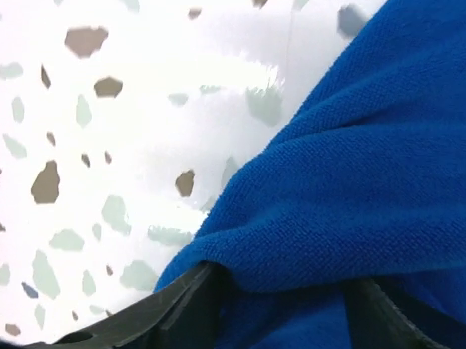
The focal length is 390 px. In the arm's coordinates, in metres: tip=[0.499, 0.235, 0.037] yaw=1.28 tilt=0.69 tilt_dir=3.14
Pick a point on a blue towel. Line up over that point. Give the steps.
Blue towel: at (433, 167)
Spot straight below the gripper: (281, 265)
Offset right in the image ≈ 0.051 m
Offset up in the image ≈ 0.039 m
Image right, in the arm's axes = (cos(yaw), sin(yaw)) = (cos(1.28), sin(1.28)) = (0.287, 0.958)
Image up, in the arm's axes = (-sin(yaw), cos(yaw)) = (-0.958, 0.287)
Move = offset right · image right + offset up · image up = 0.051 · (0.287, 0.958) + 0.039 · (-0.958, 0.287) = (-0.023, 0.060) m
New position = tip + move = (0.499, 0.235) + (-0.023, 0.060) = (0.476, 0.295) m
Length of the move = √((-0.023)² + 0.060²) = 0.064 m
Lined up before the move (within 0.02 m)? 0.064 ≥ 0.02, so no
